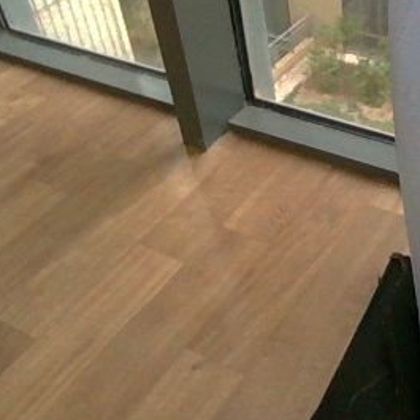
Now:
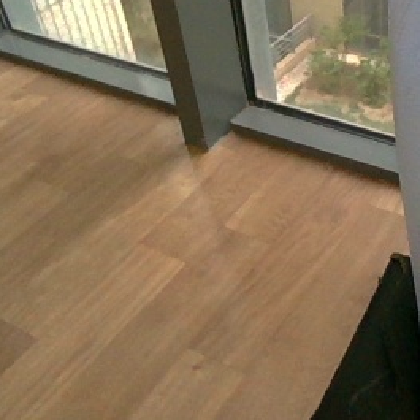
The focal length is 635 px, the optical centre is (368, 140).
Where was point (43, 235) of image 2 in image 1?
[41, 235]
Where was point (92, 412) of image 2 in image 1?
[91, 413]
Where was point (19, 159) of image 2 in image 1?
[18, 159]
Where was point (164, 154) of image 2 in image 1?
[162, 154]
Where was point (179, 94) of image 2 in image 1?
[178, 94]
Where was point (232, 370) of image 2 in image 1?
[230, 369]
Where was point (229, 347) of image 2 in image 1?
[227, 347]
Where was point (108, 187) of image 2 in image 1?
[106, 188]
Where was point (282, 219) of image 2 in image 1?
[281, 219]
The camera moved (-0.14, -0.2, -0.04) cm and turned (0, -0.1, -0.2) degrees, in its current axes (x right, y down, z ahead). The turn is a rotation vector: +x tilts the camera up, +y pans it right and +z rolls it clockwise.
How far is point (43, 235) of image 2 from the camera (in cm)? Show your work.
Match in image 1: (41, 235)
Lens distortion: small
Corrected for the turn = (41, 235) rotated by (0, 0.1, 0.2) degrees = (42, 234)
Shift in x = 42 - 43 = -1 px, too small to triangulate
Depth by eye ≈ 108.0 cm
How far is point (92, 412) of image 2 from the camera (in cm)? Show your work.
Match in image 1: (91, 413)
Lens distortion: small
Corrected for the turn = (91, 413) rotated by (0, 0.1, 0.2) degrees = (91, 412)
Shift in x = 91 - 92 = -1 px, too small to triangulate
Depth by eye ≈ 81.9 cm
